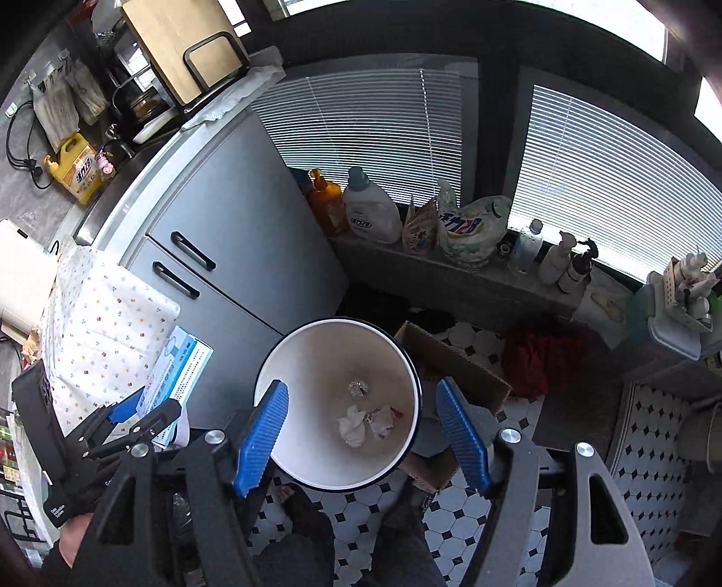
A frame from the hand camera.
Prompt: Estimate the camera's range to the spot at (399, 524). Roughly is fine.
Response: 25 inches

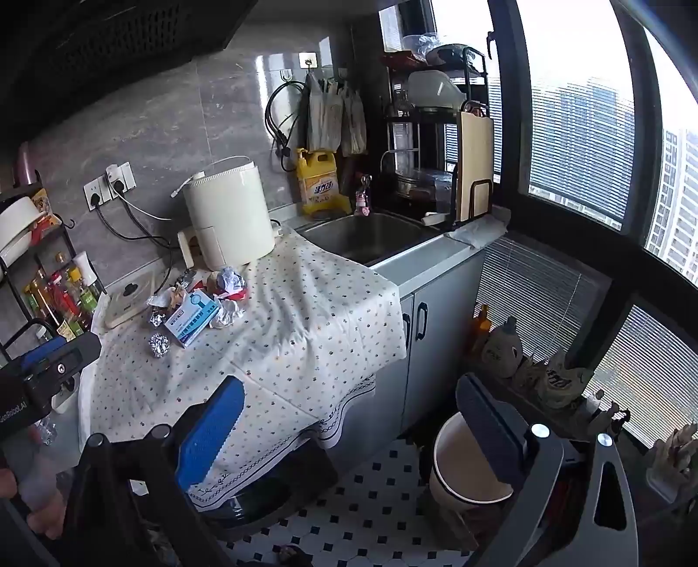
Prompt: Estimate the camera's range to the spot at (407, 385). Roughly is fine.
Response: 33 inches

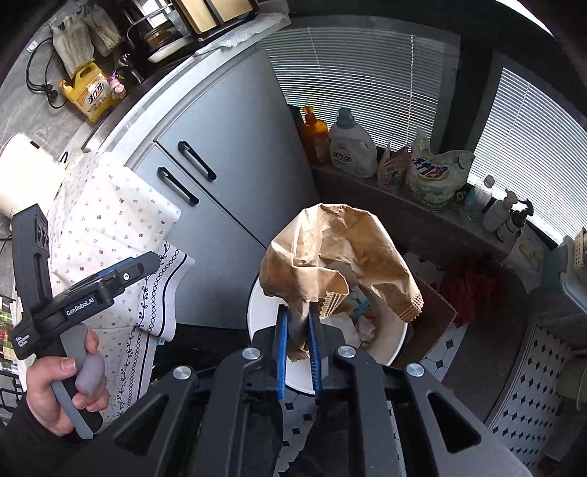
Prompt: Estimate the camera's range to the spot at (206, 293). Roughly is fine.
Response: 24 inches

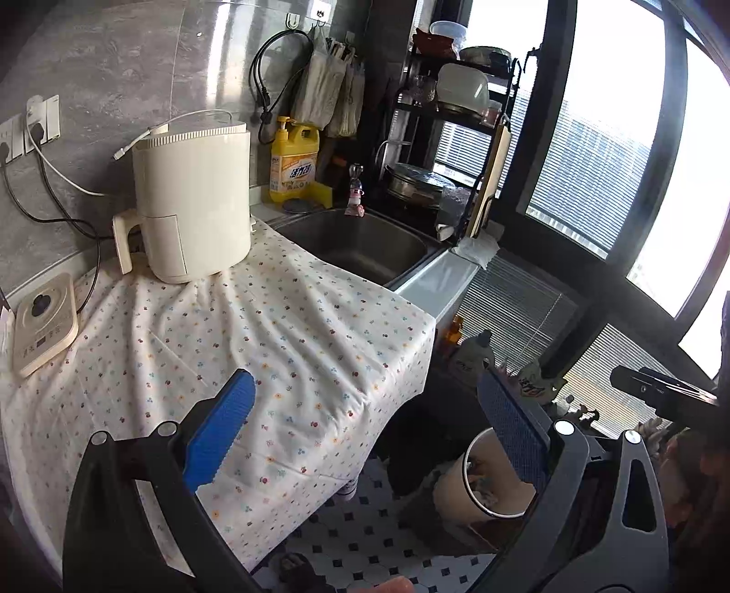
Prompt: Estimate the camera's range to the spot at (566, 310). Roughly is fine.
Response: 31 inches

